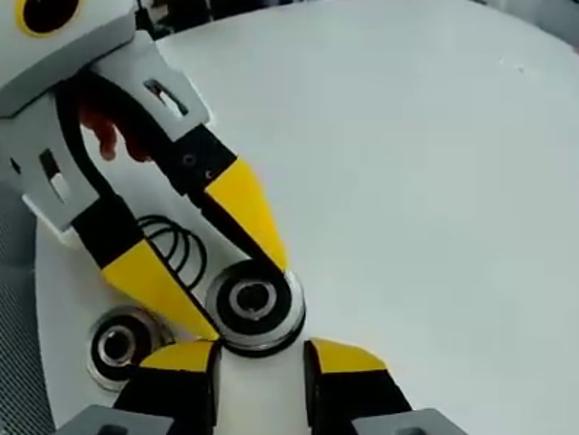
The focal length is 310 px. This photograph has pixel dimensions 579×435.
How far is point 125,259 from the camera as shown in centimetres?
10.1

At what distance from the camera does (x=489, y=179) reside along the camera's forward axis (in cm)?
18.8

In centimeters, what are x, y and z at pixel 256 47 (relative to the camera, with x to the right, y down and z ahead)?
(-4.2, -23.3, 37.5)

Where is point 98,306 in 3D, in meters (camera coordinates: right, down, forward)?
(-0.103, 0.052, 0.141)

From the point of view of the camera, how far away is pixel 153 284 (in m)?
0.104

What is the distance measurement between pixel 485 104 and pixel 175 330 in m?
0.330

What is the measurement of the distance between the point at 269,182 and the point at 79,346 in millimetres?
153

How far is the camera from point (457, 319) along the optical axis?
13.0cm

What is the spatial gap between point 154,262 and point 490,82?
392 mm

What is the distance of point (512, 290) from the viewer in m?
0.134

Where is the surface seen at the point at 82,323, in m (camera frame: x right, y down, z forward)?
(-0.111, 0.062, 0.134)

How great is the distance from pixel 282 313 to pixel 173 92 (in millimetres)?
105

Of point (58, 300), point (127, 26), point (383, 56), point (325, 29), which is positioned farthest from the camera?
point (325, 29)

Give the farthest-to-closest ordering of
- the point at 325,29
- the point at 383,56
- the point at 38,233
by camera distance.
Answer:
the point at 325,29, the point at 383,56, the point at 38,233

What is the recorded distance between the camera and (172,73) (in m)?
0.121

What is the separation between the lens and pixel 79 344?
0.413 ft

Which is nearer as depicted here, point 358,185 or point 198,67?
point 358,185

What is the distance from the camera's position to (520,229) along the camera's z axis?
0.158 meters

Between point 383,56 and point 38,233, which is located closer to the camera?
point 38,233

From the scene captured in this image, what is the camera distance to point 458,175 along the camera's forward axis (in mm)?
192

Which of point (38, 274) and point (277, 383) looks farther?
point (38, 274)

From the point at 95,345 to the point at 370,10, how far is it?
0.671 metres

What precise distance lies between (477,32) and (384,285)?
22.95 inches
